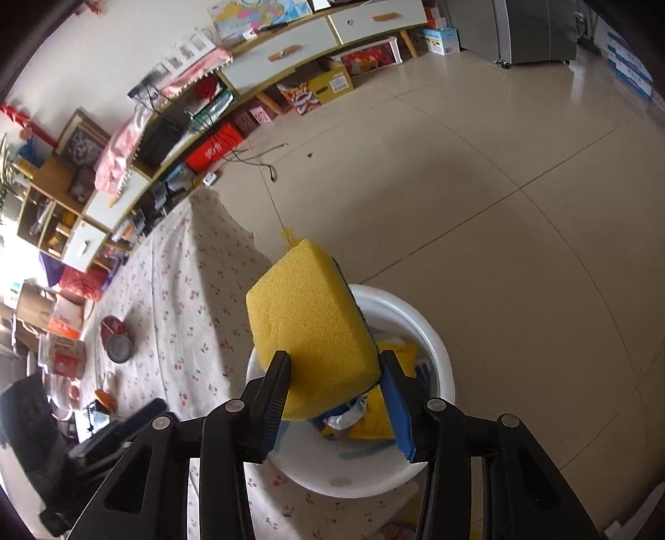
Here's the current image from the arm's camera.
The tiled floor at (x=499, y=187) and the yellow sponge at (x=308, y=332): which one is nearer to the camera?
the yellow sponge

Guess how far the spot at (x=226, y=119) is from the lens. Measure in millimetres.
880 mm

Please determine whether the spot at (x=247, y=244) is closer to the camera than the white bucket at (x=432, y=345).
no

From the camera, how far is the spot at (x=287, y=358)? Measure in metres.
0.113 m

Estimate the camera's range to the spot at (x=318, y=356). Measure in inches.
4.5 in

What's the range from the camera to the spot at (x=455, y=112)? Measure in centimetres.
61.9 cm

